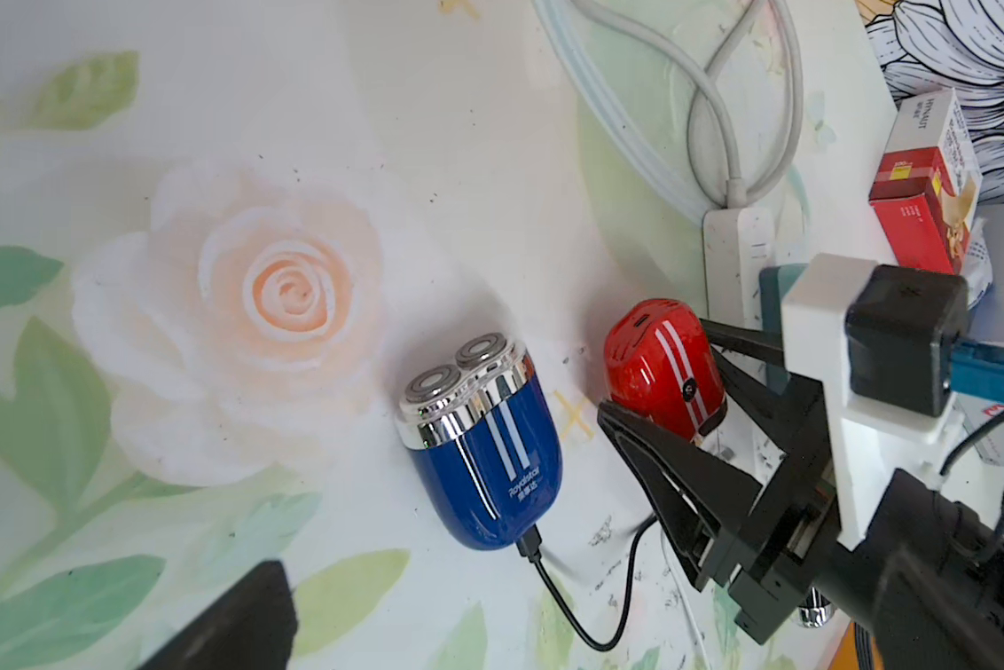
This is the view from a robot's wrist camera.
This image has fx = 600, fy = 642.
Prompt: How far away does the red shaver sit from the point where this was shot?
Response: About 27 centimetres

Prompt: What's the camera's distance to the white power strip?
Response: About 35 centimetres

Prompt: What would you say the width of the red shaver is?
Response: About 6 centimetres

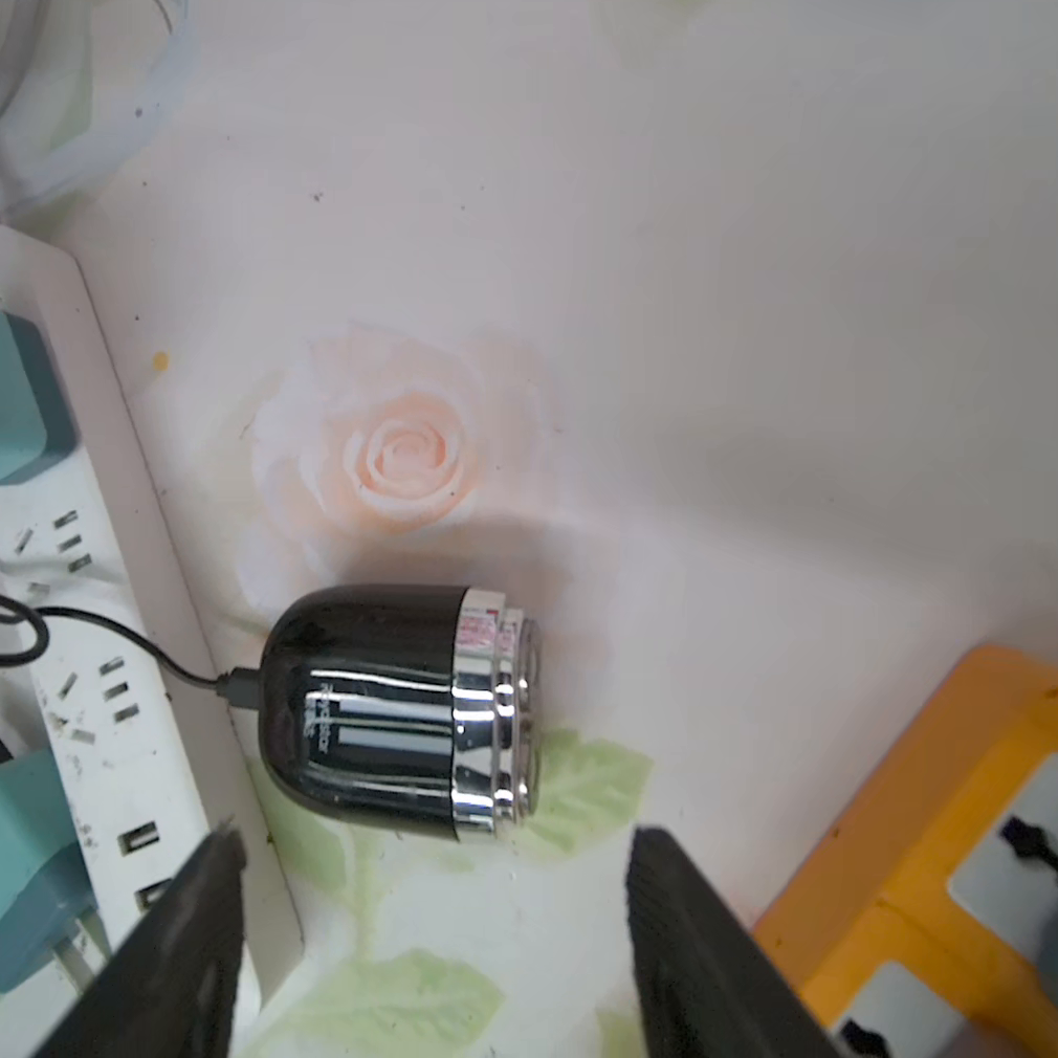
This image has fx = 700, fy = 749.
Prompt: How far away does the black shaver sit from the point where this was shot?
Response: About 17 centimetres

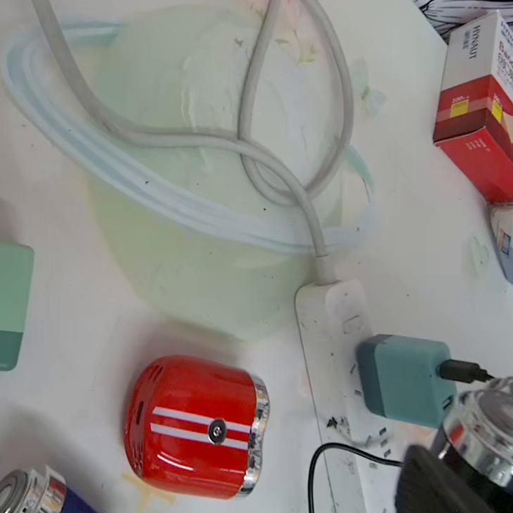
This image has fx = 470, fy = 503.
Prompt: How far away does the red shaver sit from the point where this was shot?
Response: About 21 centimetres

